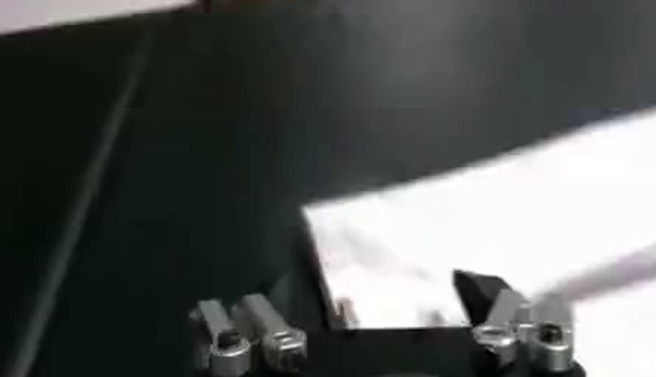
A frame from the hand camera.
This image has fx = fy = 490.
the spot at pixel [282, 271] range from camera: 31.9 centimetres
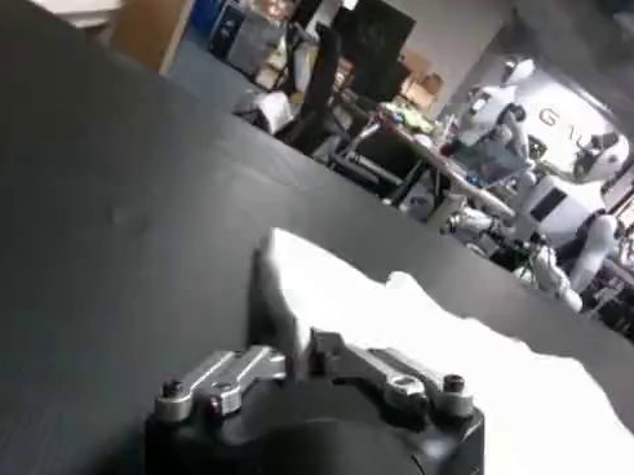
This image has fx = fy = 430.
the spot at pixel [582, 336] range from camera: 59.7 centimetres
